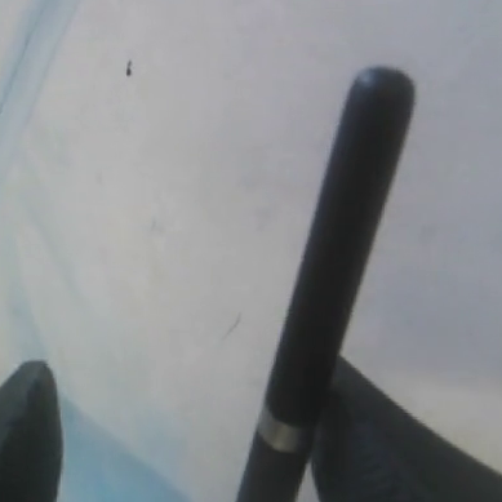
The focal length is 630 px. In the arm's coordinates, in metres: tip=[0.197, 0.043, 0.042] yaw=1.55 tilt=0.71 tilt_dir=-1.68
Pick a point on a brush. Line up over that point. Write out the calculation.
Brush: pixel (324, 289)
Going straight down, the gripper lands at: (270, 353)
Gap right in the picture ~ 0.028 m
Gap up in the picture ~ 0.034 m
Picture right, in the arm's axes = (cos(yaw), sin(yaw)) = (cos(1.55), sin(1.55)) = (0.021, 1.000)
Picture up, in the arm's axes = (-sin(yaw), cos(yaw)) = (-1.000, 0.021)
Move = gap right * picture right + gap up * picture up = 0.028 * (0.021, 1.000) + 0.034 * (-1.000, 0.021) = (-0.033, 0.029) m
New position = tip + move = (0.197, 0.043) + (-0.033, 0.029) = (0.164, 0.072) m
Distance to move = sqrt((-0.033)**2 + 0.029**2) = 0.044 m
Already lined up (within 0.02 m)? 0.044 >= 0.02, so no
